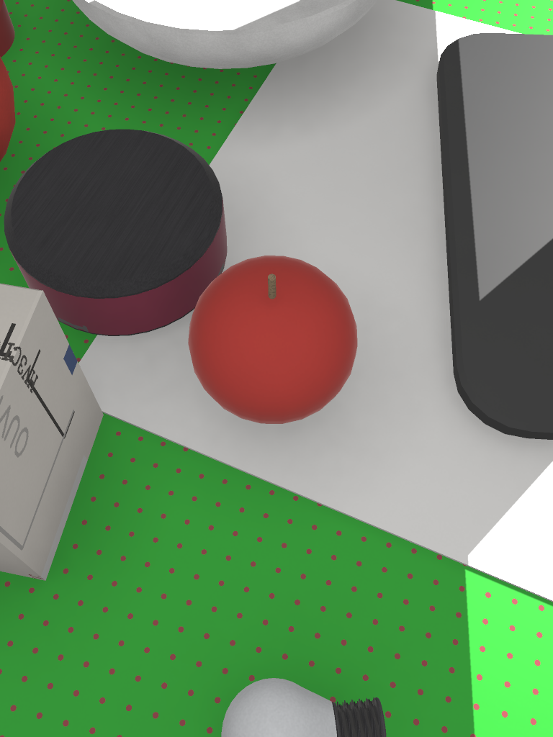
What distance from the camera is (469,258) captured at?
0.302m

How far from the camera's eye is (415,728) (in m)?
0.228

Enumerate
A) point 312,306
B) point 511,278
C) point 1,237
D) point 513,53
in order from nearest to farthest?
point 312,306
point 511,278
point 1,237
point 513,53

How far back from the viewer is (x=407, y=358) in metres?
0.290

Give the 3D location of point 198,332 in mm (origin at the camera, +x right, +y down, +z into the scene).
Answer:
(-26, -12, 247)

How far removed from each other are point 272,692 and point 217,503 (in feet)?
0.237

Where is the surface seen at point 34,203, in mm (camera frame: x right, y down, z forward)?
(-93, -64, 285)

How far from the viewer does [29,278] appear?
0.277 meters

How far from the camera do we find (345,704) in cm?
21.4

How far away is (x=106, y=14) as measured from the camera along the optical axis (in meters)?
0.323

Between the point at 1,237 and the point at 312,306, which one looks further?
the point at 1,237

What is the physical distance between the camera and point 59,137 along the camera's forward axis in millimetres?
352

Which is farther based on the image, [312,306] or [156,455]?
[156,455]

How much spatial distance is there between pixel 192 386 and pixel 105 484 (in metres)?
0.049

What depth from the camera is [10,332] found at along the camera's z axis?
20.1cm

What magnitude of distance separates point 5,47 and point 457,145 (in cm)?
23.5

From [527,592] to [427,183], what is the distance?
0.182 m

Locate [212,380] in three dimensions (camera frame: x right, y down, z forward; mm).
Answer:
(-22, 4, 246)

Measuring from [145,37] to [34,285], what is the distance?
0.126 meters

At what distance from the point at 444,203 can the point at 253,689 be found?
21.5 centimetres

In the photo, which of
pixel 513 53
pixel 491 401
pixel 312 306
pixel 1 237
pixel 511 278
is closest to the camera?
pixel 312 306

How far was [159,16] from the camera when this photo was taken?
38.6 cm

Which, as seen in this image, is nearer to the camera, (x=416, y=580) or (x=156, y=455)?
(x=416, y=580)
